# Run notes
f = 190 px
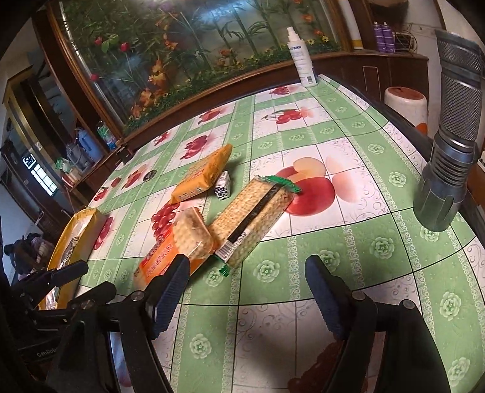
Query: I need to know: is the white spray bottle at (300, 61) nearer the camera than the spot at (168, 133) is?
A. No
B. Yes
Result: B.
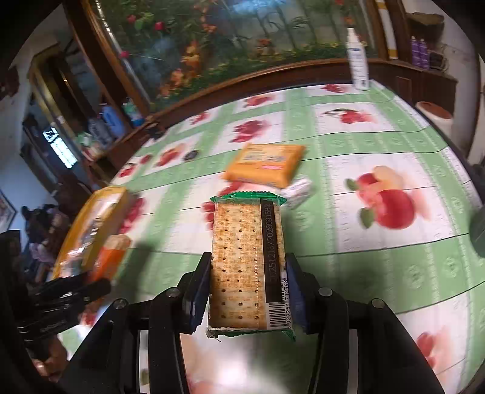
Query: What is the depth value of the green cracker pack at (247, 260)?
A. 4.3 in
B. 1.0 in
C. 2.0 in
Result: A.
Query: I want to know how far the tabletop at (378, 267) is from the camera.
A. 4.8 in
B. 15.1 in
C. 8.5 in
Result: A.
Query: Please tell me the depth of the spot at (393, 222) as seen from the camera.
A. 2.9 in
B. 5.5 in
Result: B.
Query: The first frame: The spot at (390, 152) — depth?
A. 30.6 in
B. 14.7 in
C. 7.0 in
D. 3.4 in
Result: C.
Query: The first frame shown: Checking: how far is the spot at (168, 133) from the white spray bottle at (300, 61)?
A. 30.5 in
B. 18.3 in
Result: B.
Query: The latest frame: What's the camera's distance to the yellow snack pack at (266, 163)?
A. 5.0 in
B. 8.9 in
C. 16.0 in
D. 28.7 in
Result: B.
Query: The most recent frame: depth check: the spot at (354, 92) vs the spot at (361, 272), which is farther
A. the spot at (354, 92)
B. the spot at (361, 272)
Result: A.
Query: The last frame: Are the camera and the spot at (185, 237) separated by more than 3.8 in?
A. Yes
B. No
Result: A.
